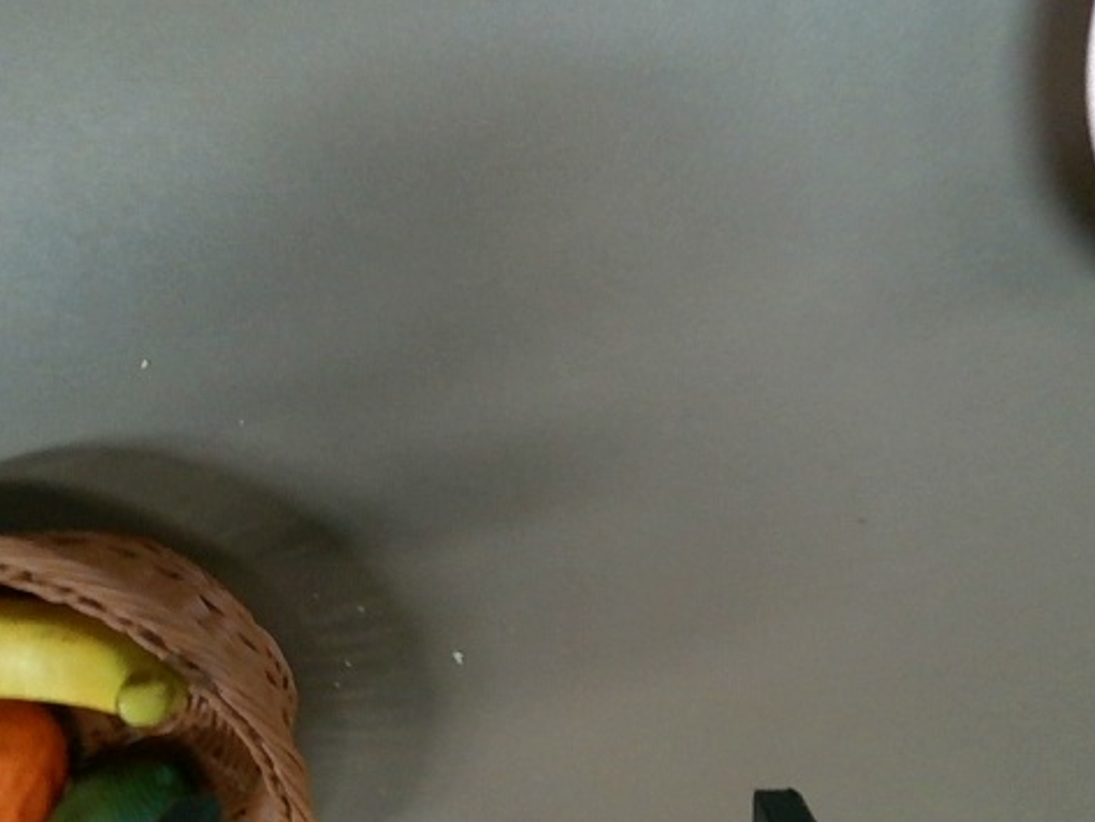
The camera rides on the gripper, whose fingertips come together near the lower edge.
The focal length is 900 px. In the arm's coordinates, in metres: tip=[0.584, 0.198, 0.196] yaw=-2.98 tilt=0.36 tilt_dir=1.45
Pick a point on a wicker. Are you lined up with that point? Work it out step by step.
Wicker: pixel (142, 590)
Spot straight below the gripper: (566, 408)
Gap right in the picture: about -0.152 m
Gap up in the picture: about -0.055 m
Picture right, in the arm's axes = (cos(yaw), sin(yaw)) = (cos(-2.98), sin(-2.98)) = (-0.987, -0.161)
Picture up, in the arm's axes = (-sin(yaw), cos(yaw)) = (0.161, -0.987)
Move = gap right * picture right + gap up * picture up = -0.152 * (-0.987, -0.161) + (-0.055) * (0.161, -0.987) = (0.141, 0.079) m
Target = tip + move = (0.584, 0.198) + (0.141, 0.079) = (0.725, 0.277) m
Distance to move = sqrt(0.141^2 + 0.079^2) = 0.162 m
Lined up (within 0.02 m)? 0.162 >= 0.02, so no
